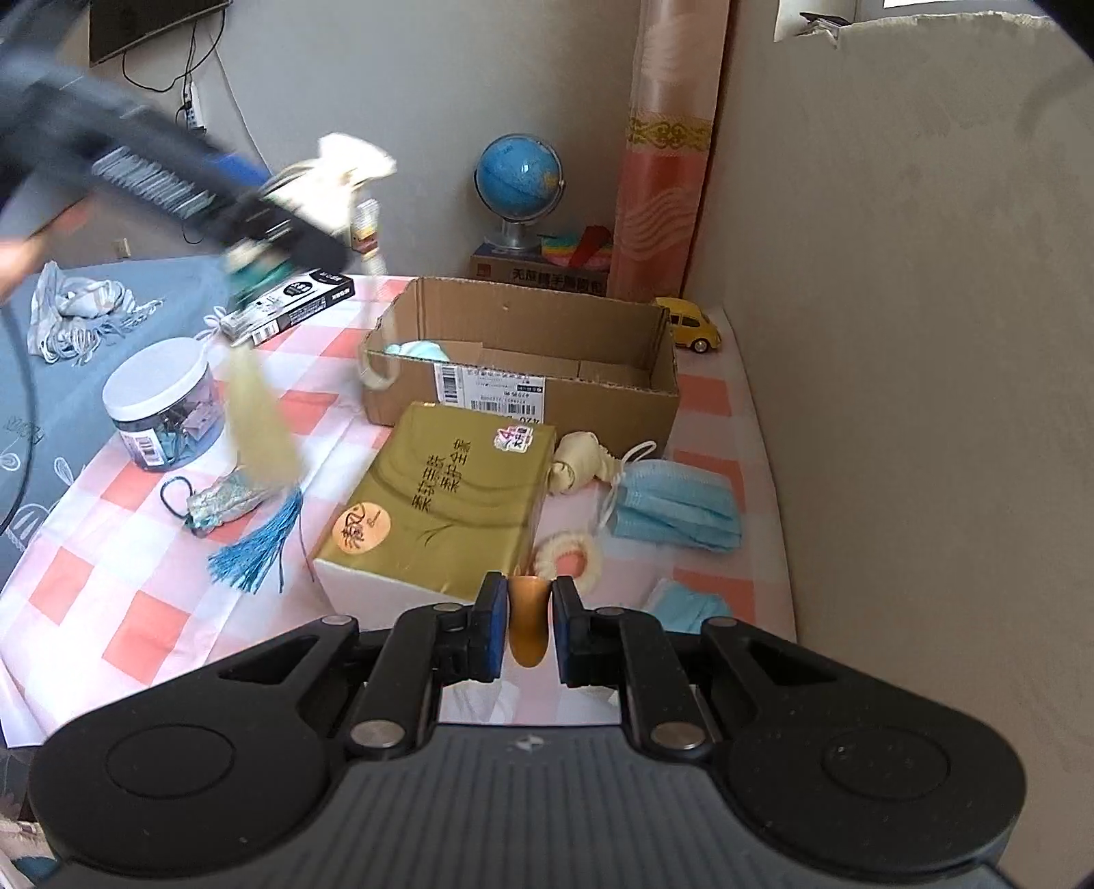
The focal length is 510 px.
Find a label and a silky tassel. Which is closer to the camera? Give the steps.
Label: pixel (503, 393), depth: about 35.3 cm
Silky tassel: pixel (245, 563), depth: about 29.0 cm
Depths: 29.0 < 35.3
Closer: silky tassel
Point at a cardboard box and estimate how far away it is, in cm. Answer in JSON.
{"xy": [575, 362], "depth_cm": 47.0}
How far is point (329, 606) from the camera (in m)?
0.278
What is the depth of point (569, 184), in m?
1.199
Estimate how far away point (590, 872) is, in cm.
3.6
